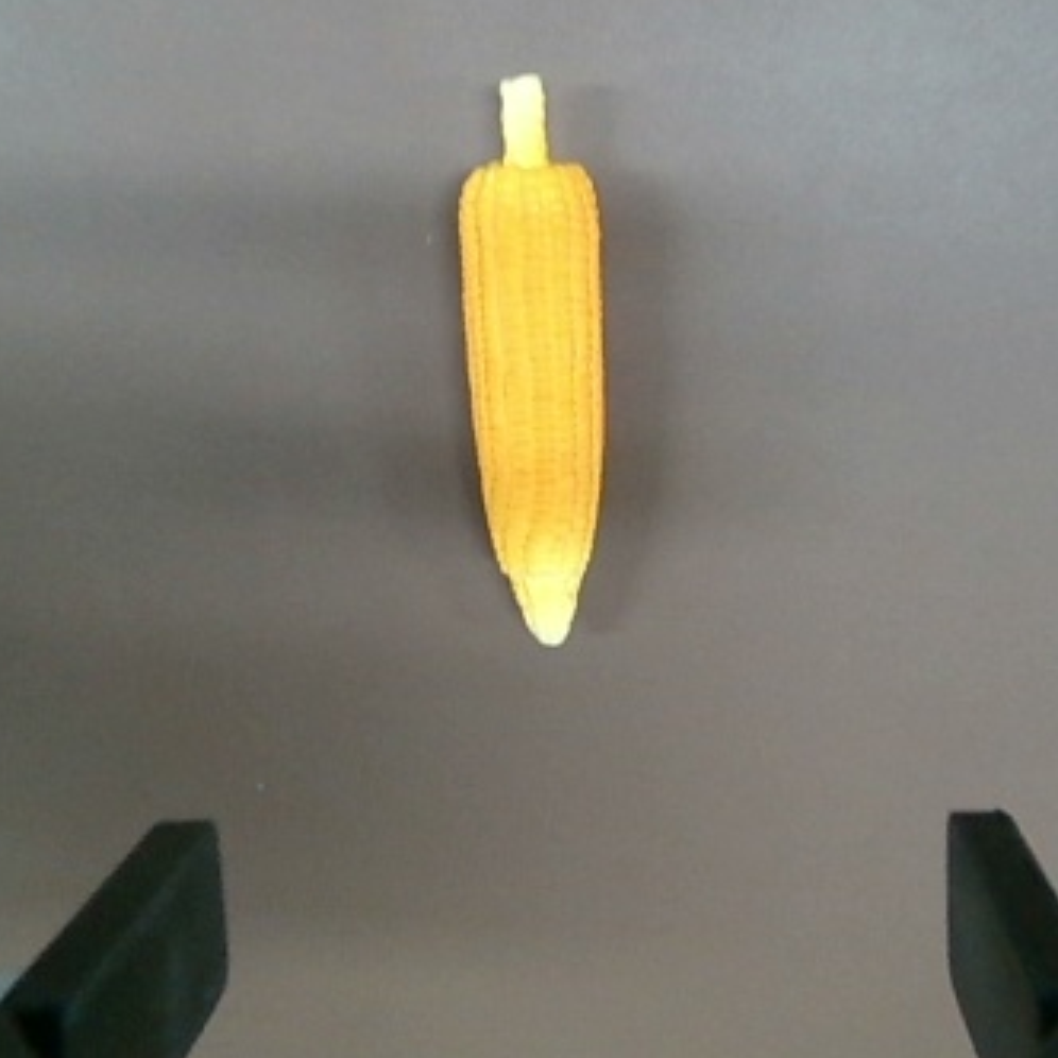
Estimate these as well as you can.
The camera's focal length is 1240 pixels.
The corn @ [530, 361] has a width of 4.9 centimeters.
Based on the photo, the length of the corn @ [530, 361] is estimated at 21.1 centimeters.
The corn @ [530, 361] has a depth from the camera of 43.2 centimeters.
